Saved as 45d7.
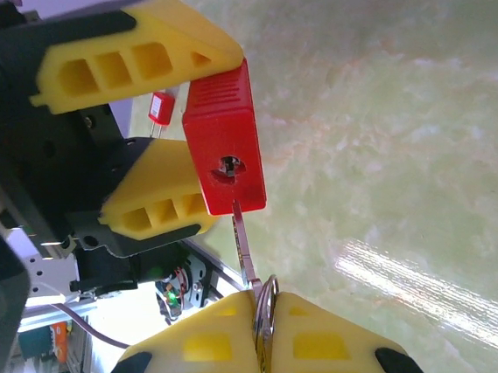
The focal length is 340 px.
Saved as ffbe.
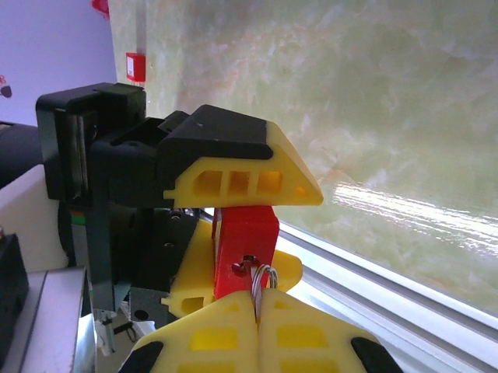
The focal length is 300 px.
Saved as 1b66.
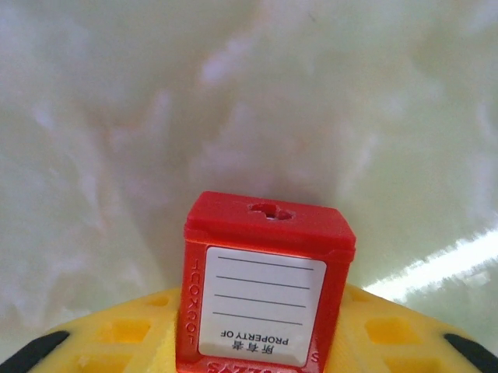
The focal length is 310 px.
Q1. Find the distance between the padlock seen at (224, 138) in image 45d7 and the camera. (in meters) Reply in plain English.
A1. The padlock seen at (224, 138) in image 45d7 sits about 0.097 meters away.

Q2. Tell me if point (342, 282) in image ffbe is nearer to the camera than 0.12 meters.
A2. Nope

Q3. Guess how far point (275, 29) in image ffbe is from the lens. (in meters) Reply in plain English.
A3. Looks like 0.298 meters.

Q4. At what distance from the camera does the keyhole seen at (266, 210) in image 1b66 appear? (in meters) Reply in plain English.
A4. That's 0.078 meters.

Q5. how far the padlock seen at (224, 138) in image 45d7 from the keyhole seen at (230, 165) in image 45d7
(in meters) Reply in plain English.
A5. About 0.012 meters.

